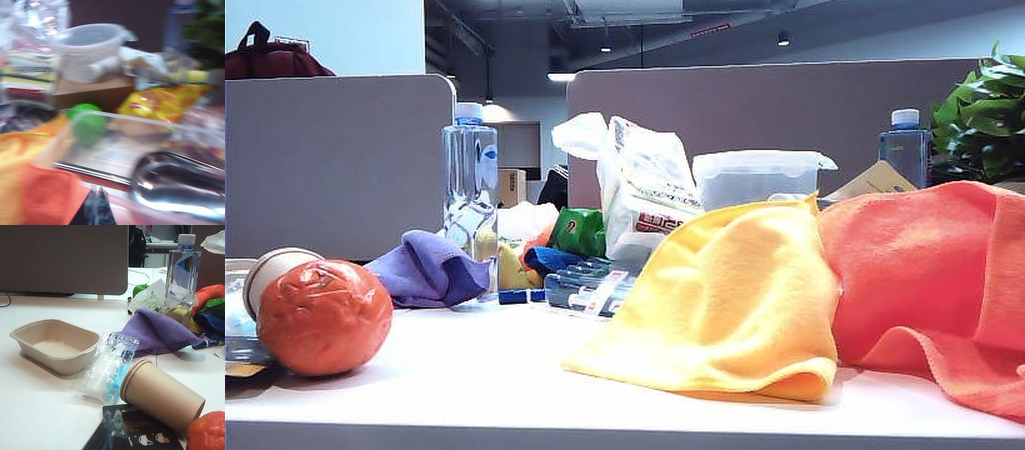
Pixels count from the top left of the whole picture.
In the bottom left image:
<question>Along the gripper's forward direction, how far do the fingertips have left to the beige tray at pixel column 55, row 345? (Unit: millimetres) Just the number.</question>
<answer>350</answer>
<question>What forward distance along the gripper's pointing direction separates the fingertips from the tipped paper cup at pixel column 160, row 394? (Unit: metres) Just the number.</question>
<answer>0.139</answer>
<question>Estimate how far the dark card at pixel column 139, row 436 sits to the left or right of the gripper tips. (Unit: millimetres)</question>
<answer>right by 15</answer>
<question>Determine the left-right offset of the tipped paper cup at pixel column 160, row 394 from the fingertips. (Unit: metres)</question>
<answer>right by 0.041</answer>
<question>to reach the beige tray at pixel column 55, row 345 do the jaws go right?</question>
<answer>Nope.</answer>
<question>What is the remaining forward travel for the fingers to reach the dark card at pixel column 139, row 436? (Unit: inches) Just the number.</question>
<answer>4.4</answer>
